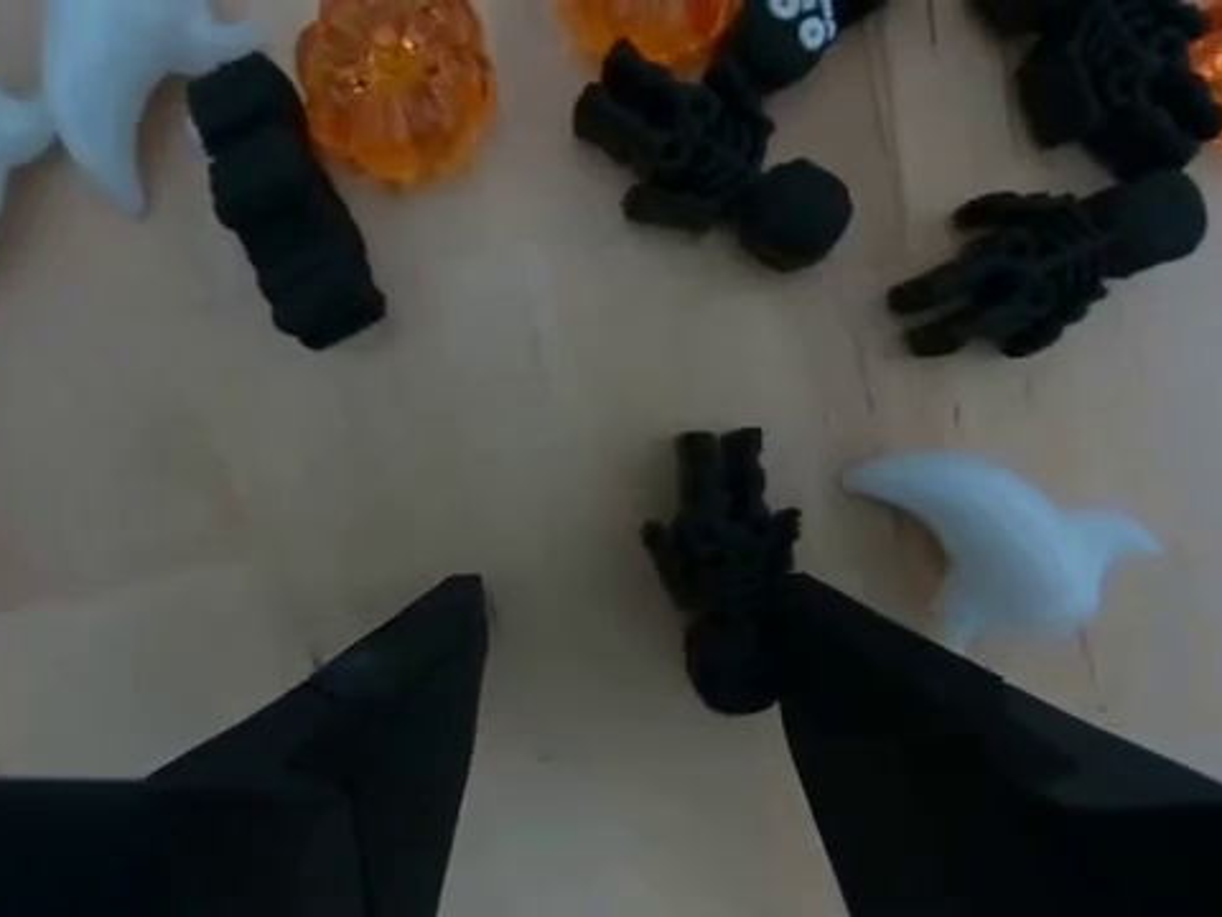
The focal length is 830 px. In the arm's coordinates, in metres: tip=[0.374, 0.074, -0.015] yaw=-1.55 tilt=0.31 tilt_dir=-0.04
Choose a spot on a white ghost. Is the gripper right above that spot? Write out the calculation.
White ghost: at (120, 42)
Spot straight below the gripper: (622, 603)
Error right in the picture ≈ -0.059 m
Error up in the picture ≈ 0.066 m
Picture right, in the arm's axes = (cos(yaw), sin(yaw)) = (cos(-1.55), sin(-1.55)) = (0.021, -1.000)
Picture up, in the arm's axes = (-sin(yaw), cos(yaw)) = (1.000, 0.021)
Move = error right × picture right + error up × picture up = -0.059 × (0.021, -1.000) + 0.066 × (1.000, 0.021) = (0.065, 0.060) m
Target = tip + move = (0.374, 0.074) + (0.065, 0.060) = (0.439, 0.134) m
Distance to move = √(0.065² + 0.060²) = 0.088 m
Lined up (within 0.02 m)? 0.088 ≥ 0.02, so no
